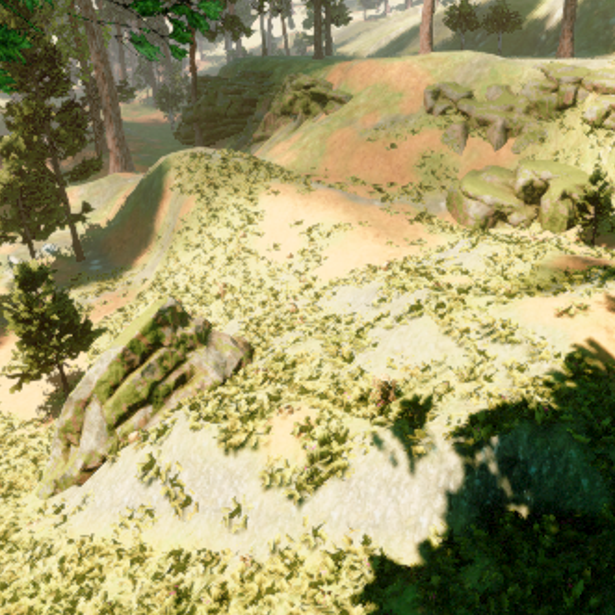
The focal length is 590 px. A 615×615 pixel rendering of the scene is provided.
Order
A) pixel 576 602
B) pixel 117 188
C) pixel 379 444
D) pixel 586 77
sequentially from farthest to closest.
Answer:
pixel 117 188, pixel 586 77, pixel 379 444, pixel 576 602

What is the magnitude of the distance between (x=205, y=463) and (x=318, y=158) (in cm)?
2768

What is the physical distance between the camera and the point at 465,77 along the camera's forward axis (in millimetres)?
36939

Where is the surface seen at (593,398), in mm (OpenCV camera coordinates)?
(5754, 1765, 11867)

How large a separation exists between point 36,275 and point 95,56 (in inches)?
1121

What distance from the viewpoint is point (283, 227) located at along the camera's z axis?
30.5 m

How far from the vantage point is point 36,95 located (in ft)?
112

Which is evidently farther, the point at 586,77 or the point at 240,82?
the point at 240,82

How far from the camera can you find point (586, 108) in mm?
31058

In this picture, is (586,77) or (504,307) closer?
(504,307)

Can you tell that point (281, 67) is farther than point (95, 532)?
Yes

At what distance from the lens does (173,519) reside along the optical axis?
14.2m

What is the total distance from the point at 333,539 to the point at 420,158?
27.6 meters

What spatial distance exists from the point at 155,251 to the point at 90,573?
2482 centimetres

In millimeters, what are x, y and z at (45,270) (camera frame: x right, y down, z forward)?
(-9629, -1521, 22591)

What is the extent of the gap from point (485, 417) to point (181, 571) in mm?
6962

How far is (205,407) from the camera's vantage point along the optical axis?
1550cm

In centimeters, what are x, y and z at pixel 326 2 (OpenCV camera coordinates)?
(208, -3370, 6201)

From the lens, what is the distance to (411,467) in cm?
1210

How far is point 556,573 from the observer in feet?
32.4

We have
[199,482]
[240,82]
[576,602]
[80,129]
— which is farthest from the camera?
[240,82]

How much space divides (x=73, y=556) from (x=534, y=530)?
1013 centimetres

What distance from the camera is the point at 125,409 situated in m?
17.0
